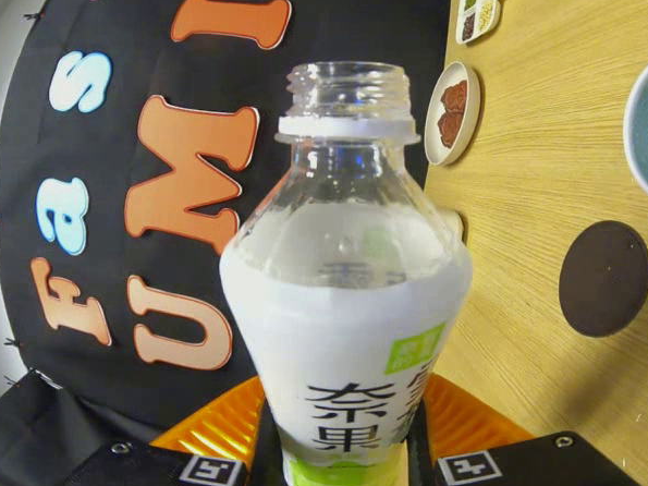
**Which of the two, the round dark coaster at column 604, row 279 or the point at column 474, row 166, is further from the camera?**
The point at column 474, row 166

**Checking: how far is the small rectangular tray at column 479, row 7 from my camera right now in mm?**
About 441 millimeters

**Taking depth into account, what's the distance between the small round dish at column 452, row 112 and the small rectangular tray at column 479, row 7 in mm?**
About 238 millimeters

